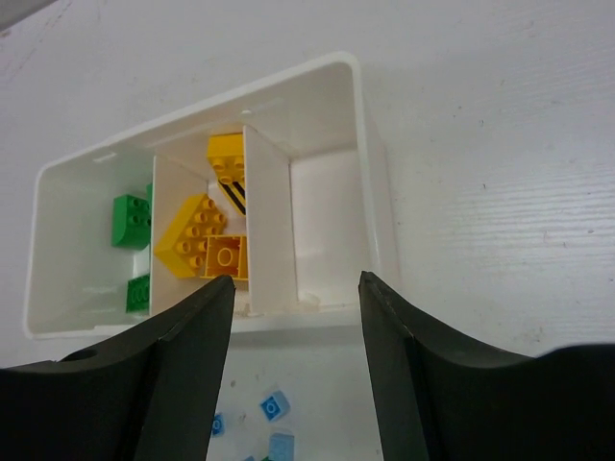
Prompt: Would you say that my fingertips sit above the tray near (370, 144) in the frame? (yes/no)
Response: No.

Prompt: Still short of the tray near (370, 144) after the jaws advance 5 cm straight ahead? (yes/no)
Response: yes

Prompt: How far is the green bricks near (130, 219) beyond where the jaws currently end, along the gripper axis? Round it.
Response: That'd be 15 cm.

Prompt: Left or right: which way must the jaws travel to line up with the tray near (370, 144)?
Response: I'm going with right.

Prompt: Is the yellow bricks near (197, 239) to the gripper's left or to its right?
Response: The yellow bricks near (197, 239)? left.

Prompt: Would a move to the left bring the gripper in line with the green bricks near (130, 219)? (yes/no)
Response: yes

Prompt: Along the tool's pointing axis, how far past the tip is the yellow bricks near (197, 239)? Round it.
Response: About 10 cm along the axis.

